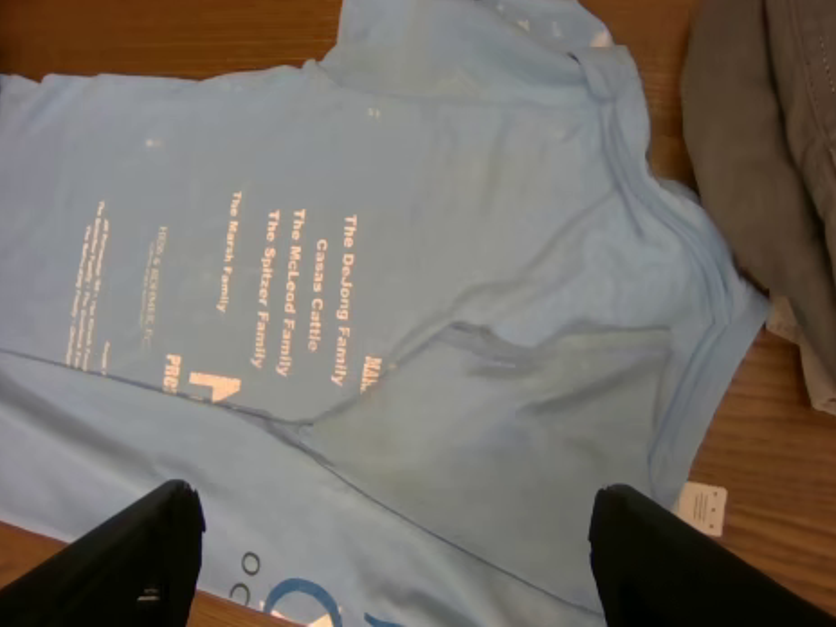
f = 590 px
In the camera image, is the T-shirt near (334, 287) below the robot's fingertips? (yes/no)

No

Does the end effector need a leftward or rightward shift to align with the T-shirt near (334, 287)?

Left

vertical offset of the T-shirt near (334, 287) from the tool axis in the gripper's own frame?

3.3 in down

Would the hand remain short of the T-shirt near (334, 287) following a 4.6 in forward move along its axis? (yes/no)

Yes

